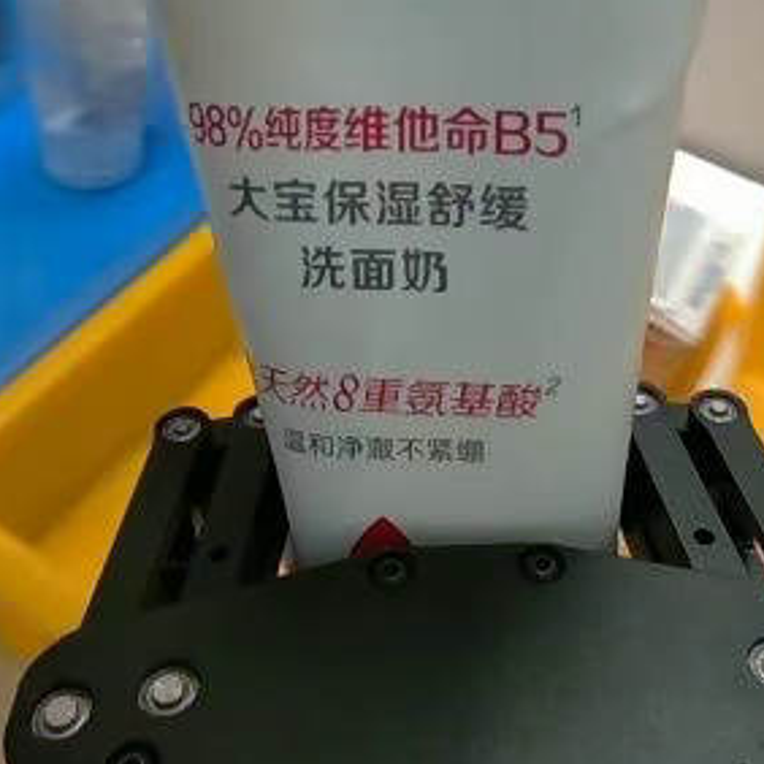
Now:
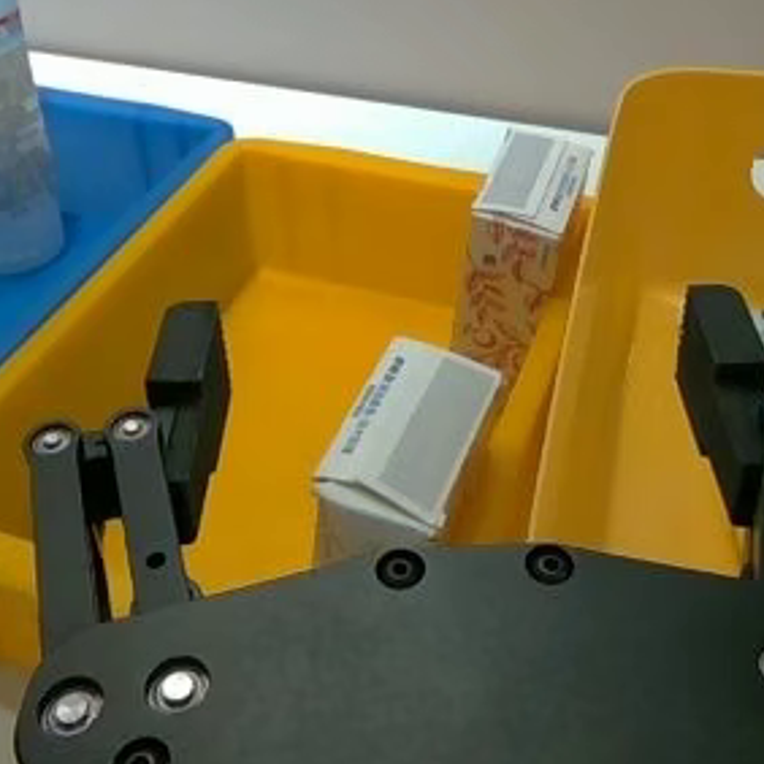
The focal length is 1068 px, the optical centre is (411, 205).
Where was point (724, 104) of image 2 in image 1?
out of view
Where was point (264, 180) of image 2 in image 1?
hidden
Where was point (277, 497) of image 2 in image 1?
hidden
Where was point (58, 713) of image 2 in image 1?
on the gripper
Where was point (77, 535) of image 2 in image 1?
on the gripper
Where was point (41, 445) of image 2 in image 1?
on the gripper
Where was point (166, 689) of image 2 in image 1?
on the gripper
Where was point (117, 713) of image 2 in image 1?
on the gripper
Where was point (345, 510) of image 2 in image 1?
hidden
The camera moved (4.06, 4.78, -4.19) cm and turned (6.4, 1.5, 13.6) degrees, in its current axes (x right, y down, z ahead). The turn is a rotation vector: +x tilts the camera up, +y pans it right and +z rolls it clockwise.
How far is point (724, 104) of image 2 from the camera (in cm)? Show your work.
Match in image 1: out of view, so can't triangulate
Estimated depth ≈ 42.3 cm
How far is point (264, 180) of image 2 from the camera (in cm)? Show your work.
Match in image 1: hidden, so can't triangulate
Estimated depth ≈ 48.1 cm
